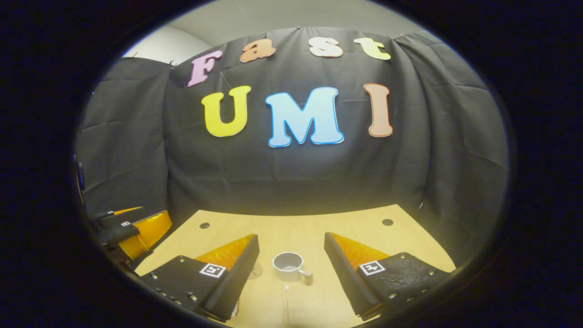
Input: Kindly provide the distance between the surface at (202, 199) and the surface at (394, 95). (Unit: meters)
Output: 1.293 m
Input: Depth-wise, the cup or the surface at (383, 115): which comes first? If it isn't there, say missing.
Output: The cup
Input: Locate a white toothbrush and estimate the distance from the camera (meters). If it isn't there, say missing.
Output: missing
